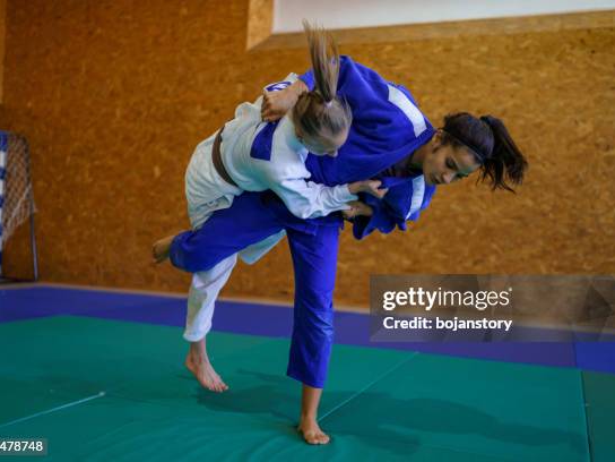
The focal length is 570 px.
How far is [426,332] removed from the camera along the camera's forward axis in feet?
12.7

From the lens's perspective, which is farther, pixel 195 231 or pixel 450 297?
pixel 450 297

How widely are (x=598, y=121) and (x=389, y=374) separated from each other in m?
3.06

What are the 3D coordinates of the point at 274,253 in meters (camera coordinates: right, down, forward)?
(-0.31, 0.21, 5.37)

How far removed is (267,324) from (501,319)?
1949 millimetres

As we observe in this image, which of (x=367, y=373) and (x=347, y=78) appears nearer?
(x=347, y=78)

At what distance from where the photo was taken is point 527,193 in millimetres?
4594

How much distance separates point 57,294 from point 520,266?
404 cm

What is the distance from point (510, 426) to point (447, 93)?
3481 mm

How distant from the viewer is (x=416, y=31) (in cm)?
498

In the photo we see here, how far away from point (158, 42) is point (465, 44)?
3.06 m

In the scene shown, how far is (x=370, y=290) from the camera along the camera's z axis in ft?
16.6

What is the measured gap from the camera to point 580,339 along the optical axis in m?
3.87

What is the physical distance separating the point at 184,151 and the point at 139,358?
3.32 m

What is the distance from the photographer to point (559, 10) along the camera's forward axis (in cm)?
459

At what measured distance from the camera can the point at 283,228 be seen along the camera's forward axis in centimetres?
204

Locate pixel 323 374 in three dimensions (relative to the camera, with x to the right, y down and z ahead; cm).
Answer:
(5, 46, 185)

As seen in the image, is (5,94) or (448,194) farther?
(5,94)

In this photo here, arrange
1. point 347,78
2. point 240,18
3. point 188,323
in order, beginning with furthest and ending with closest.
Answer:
1. point 240,18
2. point 188,323
3. point 347,78

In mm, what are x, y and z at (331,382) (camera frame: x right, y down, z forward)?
(104, 644, 2430)

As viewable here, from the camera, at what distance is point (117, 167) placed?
19.6ft

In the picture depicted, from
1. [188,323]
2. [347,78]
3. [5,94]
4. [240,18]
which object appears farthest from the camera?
[5,94]

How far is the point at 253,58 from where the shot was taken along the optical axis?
17.9 ft
